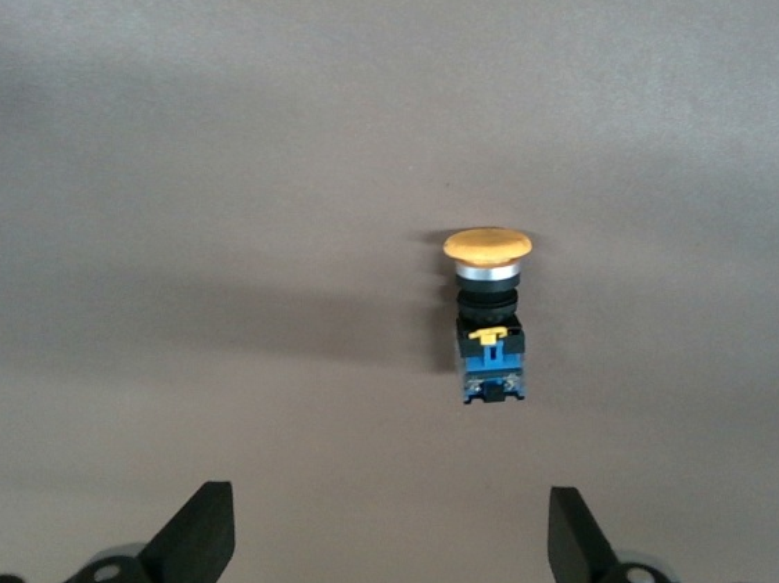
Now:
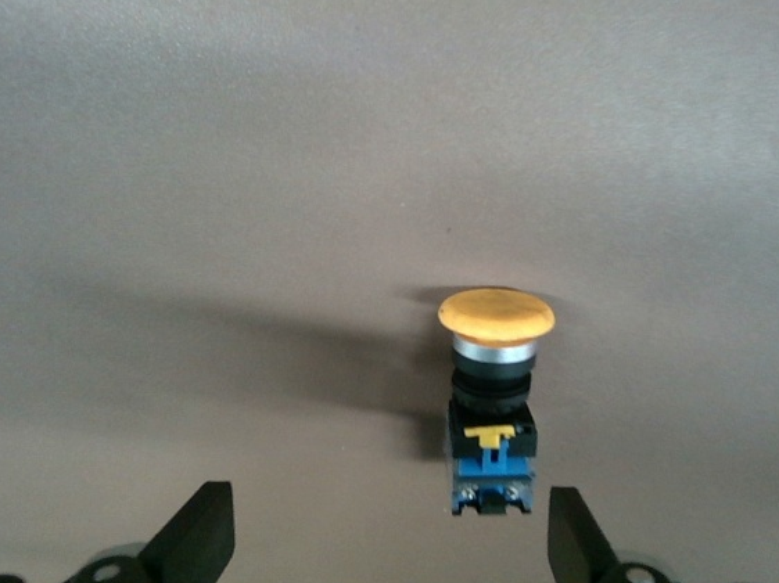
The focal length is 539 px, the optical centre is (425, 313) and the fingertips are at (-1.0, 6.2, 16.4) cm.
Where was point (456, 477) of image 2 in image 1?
[465, 373]
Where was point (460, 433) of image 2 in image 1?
[466, 337]
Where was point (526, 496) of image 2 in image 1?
[520, 386]
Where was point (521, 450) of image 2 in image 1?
[513, 348]
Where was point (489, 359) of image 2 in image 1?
[484, 277]
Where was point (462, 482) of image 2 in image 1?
[470, 377]
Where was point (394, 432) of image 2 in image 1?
[413, 350]
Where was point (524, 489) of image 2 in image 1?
[518, 380]
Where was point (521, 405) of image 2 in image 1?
[511, 314]
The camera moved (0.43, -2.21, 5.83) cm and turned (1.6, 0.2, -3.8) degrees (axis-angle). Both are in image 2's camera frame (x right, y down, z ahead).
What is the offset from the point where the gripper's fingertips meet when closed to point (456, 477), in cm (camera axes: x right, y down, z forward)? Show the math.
Match in image 1: (465, 373)
Lens distortion: small
Corrected for the turn = (465, 373) rotated by (-1.6, -0.2, 3.8) degrees = (459, 391)
Parallax in y = 391 - 477 = -86 px
Pixels from centre = 391 - 313 = 78 px
Depth = (focal length * move down - pixels from centre * move ahead) / parallax = (539 * (-2.21) - 78 * 5.83) / (-86) = (-1191.19 - 454.74) / (-86) = -1645.93 / (-86) = 19.1 cm
Right of the camera = (x - centre x) * depth / focal length = (456 - 425) * 19.1 / 539 = 1.1 cm
Down from the camera = (y - centre y) * depth / focal length = (477 - 313) * 19.1 / 539 = 5.8 cm
From the fingertips = (right, down, depth) - fingertips = (1.1, 5.8, 19.1) - (-1.0, 6.2, 16.4) = (2.1, -0.4, 2.7) cm
Between the fingers? no
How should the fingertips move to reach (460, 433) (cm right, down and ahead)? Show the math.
Match in image 1: (466, 337)
Lens distortion: small
Corrected for the turn = (466, 337) rotated by (-1.6, -0.2, 3.8) degrees = (462, 355)
Parallax in y = 355 - 433 = -78 px
Pixels from centre = 355 - 313 = 42 px
Depth = (focal length * move down - pixels from centre * move ahead) / parallax = (539 * (-2.21) - 42 * 5.83) / (-78) = (-1191.19 - 244.86) / (-78) = -1436.05 / (-78) = 18.4 cm
Right of the camera = (x - centre x) * depth / focal length = (460 - 425) * 18.4 / 539 = 1.2 cm
Down from the camera = (y - centre y) * depth / focal length = (433 - 313) * 18.4 / 539 = 4.1 cm
From the fingertips = (right, down, depth) - fingertips = (1.2, 4.1, 18.4) - (-1.0, 6.2, 16.4) = (2.2, -2.1, 2.0) cm
Between the fingers? no
